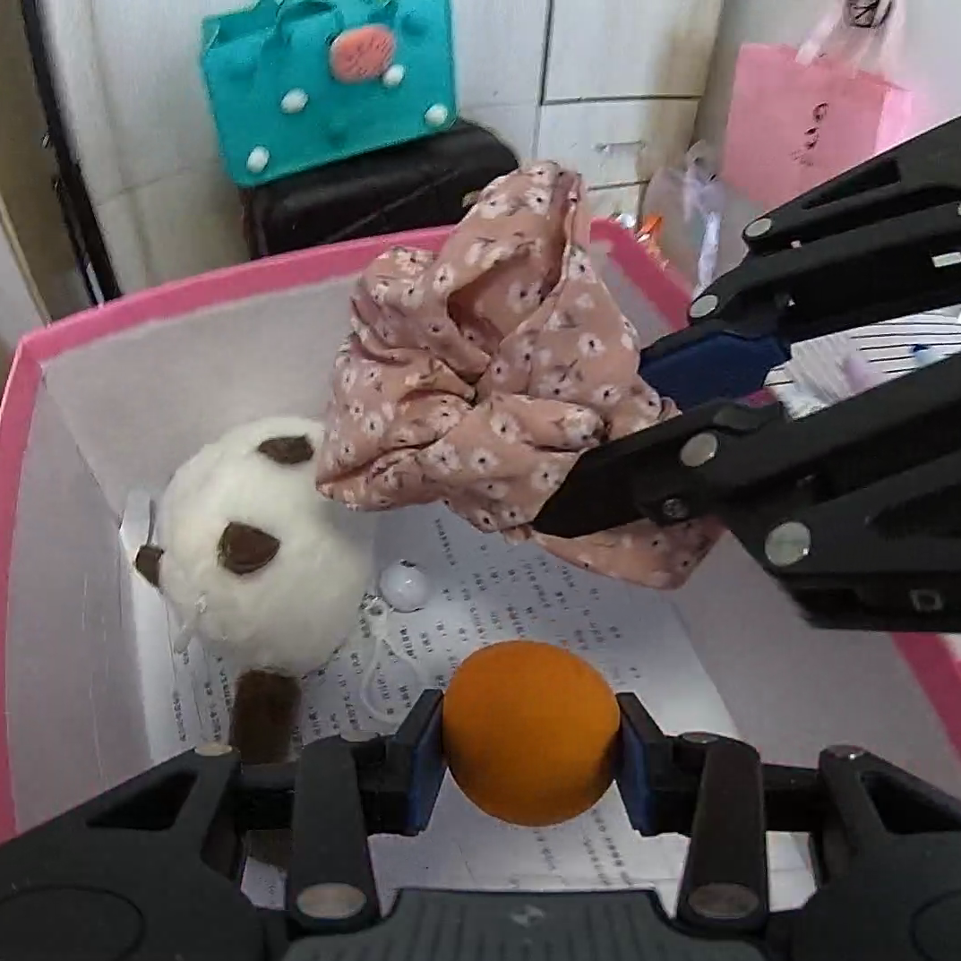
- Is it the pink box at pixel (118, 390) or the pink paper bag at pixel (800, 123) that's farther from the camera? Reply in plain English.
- Seen from the camera, of the pink box at pixel (118, 390) and the pink paper bag at pixel (800, 123) the further one is the pink paper bag.
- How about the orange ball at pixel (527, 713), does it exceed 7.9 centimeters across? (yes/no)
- No.
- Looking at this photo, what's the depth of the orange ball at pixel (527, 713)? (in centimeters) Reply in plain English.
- The orange ball at pixel (527, 713) has a depth from the camera of 12.6 centimeters.
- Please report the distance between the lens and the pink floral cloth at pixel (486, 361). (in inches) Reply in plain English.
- The depth of the pink floral cloth at pixel (486, 361) is 5.0 inches.
